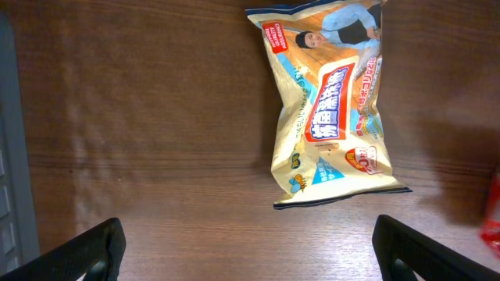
Prompt: how much to nudge the hand left or right for the snack packet seen at (322, 34)
Response: 6.4 centimetres to the right.

Prompt: how far forward along the gripper's pointing direction is the snack packet seen at (322, 34) relative to the finger tips
Response: Approx. 17.3 centimetres.

